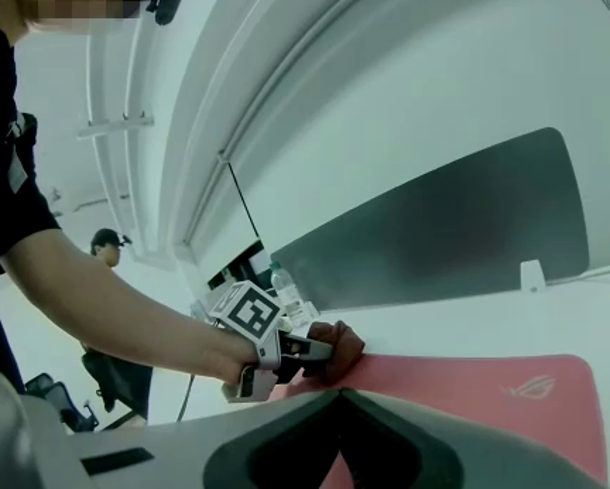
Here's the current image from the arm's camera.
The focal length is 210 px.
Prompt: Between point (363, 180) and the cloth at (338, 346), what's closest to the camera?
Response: the cloth at (338, 346)

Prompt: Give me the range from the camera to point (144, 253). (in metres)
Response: around 2.766 m

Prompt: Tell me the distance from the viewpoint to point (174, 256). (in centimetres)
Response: around 261.1 cm

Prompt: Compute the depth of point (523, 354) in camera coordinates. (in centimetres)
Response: around 14.8 cm

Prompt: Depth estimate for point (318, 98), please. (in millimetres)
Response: around 771 mm

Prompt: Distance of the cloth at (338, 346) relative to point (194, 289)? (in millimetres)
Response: around 2666 mm

